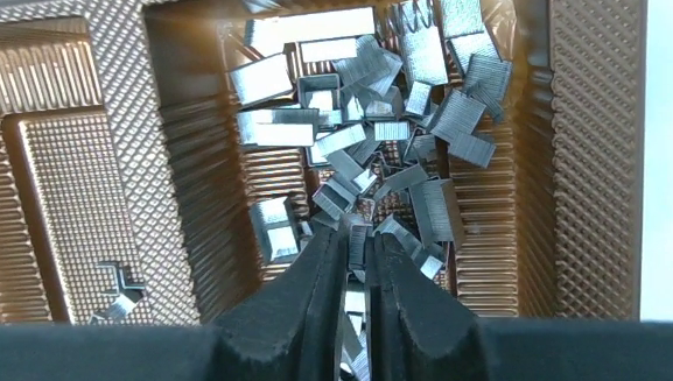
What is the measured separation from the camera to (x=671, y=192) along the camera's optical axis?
0.519ft

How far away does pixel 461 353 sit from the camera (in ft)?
0.13

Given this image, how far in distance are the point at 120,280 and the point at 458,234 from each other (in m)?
0.13

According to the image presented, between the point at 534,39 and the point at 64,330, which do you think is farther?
the point at 534,39

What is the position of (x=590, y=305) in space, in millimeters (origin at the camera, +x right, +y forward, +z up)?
(65, 127, -30)

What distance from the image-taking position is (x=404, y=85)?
0.522 feet

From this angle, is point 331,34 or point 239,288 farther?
point 239,288

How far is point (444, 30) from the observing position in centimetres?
15.0

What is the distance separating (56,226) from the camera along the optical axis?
0.656ft

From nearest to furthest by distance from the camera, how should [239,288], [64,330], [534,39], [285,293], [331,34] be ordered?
[64,330], [285,293], [534,39], [331,34], [239,288]

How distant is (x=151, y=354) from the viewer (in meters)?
0.03

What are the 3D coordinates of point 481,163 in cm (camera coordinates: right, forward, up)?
(4.4, 15.1, 0.8)

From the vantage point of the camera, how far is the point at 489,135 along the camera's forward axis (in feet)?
0.52

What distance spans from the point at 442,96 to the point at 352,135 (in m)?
0.03

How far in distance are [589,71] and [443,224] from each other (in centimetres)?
7.1

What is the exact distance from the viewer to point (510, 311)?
174mm

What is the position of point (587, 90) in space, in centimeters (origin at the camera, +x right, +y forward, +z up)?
(5.8, 11.4, 2.3)

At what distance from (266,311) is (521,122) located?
99mm

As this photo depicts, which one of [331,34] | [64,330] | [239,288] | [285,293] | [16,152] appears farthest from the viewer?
[16,152]

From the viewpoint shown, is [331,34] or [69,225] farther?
[69,225]

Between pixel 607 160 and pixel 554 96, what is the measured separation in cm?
2.0

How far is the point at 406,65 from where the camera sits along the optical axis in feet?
0.51

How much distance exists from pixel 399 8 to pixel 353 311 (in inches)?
4.00
